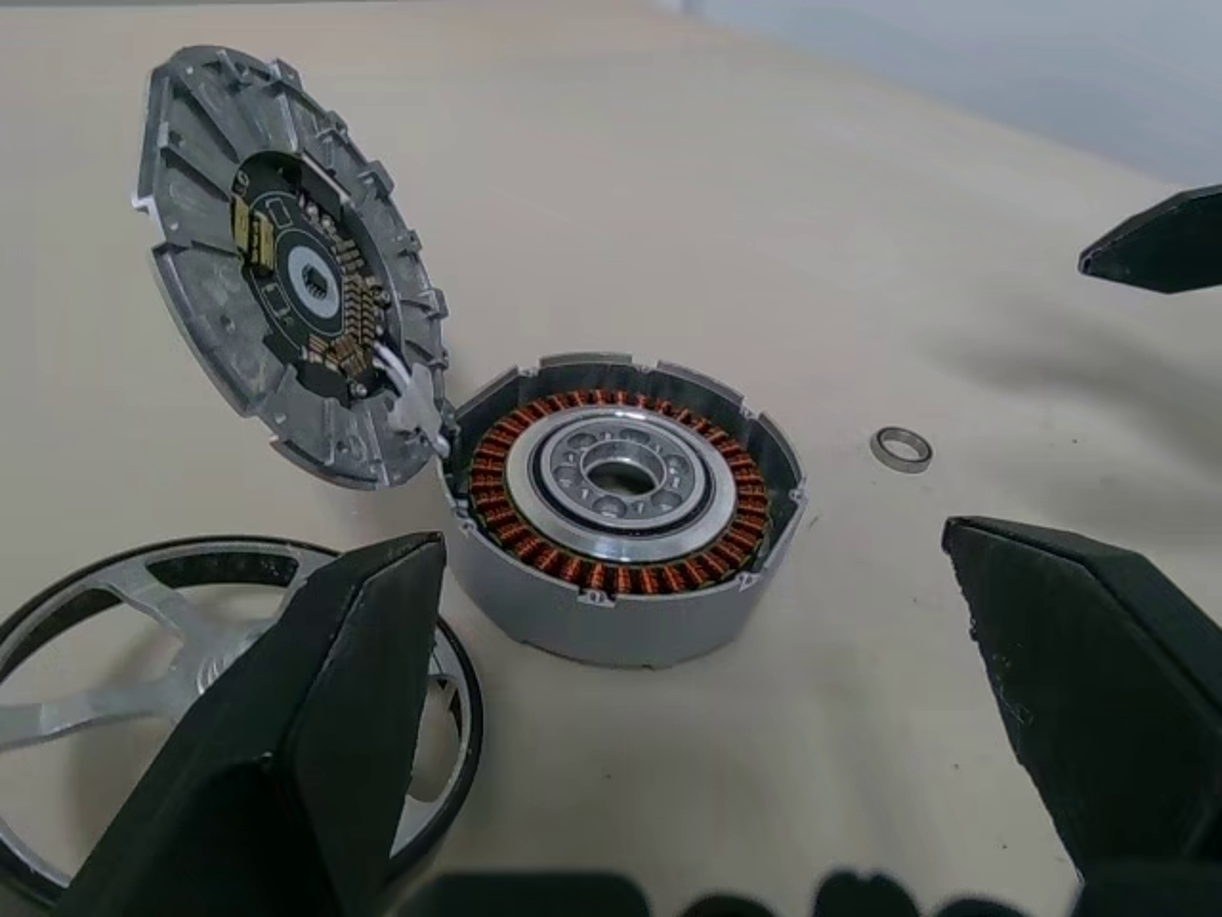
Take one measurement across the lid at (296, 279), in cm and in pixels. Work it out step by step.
Real size ≈ 8.4 cm
Edges: (185, 48), (395, 484)
Apparent size = √((395 - 185)² + (484 - 48)²) = 484 px
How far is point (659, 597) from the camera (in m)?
0.154
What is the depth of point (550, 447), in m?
0.184
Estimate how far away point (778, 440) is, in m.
0.194
